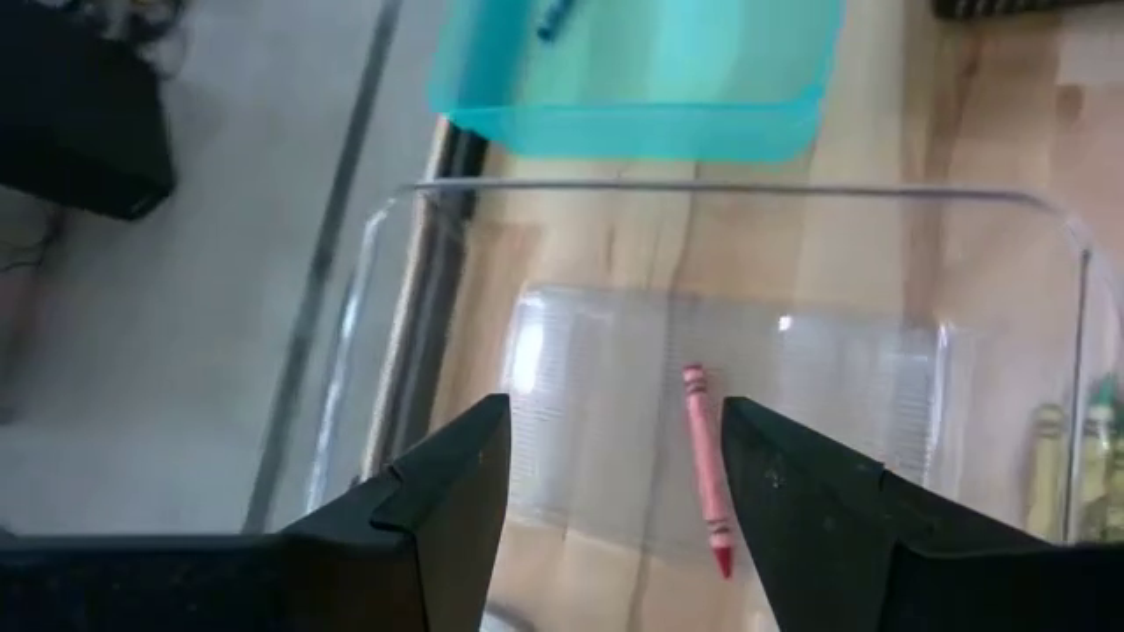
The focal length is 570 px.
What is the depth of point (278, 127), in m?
1.818
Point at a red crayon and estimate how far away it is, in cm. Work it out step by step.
Location: (705, 441)
Edges: (691, 366), (725, 575)
Size in pixels = √((725 - 691)² + (575 - 366)²) = 212 px
Real size ≈ 9.4 cm
Distance from the camera = focal length · real size / size in pixels = 570 · 9.4 / 212 = 25.3 cm
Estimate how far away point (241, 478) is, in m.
1.615
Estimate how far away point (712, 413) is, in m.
0.264
